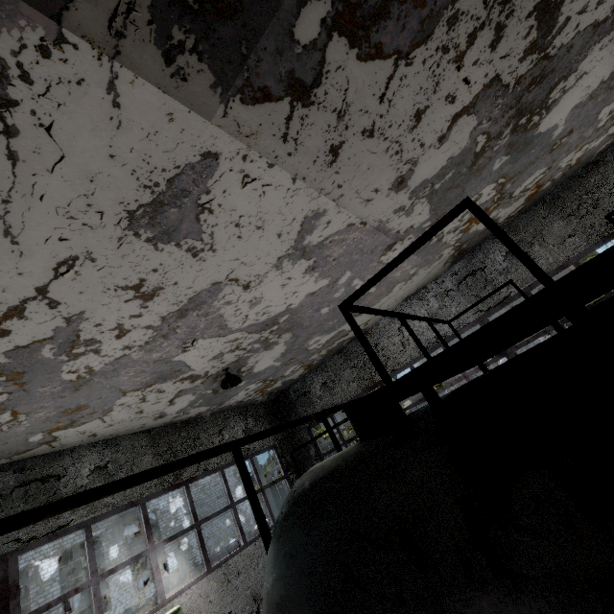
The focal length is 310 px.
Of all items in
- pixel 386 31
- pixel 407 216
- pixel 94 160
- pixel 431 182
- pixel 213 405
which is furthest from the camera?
pixel 213 405

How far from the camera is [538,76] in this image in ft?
15.0

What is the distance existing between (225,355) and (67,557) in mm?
46077

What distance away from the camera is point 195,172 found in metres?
3.37

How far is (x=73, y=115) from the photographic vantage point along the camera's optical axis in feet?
8.20

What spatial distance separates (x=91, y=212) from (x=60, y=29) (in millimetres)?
1554

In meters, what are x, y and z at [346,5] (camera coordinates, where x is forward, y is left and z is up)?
(2.73, -0.35, 2.68)

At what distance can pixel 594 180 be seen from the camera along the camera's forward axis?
317 inches

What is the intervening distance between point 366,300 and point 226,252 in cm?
538

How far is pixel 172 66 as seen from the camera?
2529 mm

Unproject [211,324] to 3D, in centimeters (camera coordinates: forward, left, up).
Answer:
(618, 192, -36)

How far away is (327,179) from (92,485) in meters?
9.30

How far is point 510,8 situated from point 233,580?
13.0 meters

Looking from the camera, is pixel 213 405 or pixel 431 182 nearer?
pixel 431 182

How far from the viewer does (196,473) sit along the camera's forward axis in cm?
979

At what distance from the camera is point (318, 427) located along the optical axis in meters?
54.3

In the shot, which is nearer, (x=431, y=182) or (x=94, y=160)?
(x=94, y=160)

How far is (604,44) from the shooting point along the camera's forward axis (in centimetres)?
467

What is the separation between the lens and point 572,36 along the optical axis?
4.25m

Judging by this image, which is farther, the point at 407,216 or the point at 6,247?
the point at 407,216

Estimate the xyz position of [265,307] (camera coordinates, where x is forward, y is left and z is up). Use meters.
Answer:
(6.60, 0.90, -0.01)

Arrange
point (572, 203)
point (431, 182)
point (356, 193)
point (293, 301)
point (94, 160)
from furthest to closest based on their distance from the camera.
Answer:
point (572, 203)
point (293, 301)
point (431, 182)
point (356, 193)
point (94, 160)

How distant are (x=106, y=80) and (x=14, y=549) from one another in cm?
912
